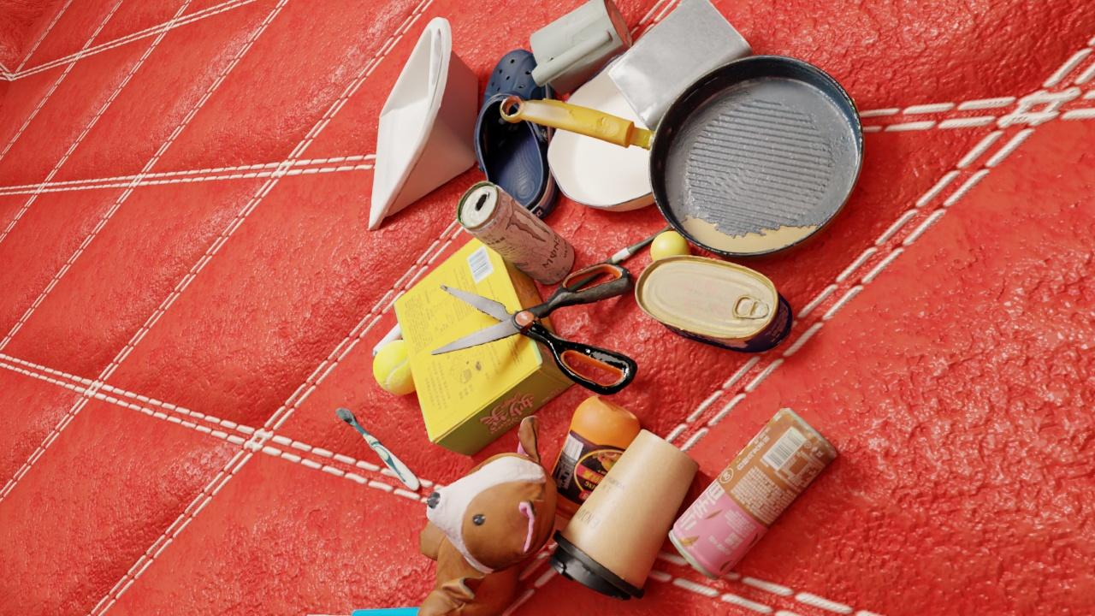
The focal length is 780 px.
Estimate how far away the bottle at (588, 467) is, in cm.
75.1
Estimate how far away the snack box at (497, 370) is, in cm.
88.6
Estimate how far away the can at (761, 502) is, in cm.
64.8
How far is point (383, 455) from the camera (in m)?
0.948
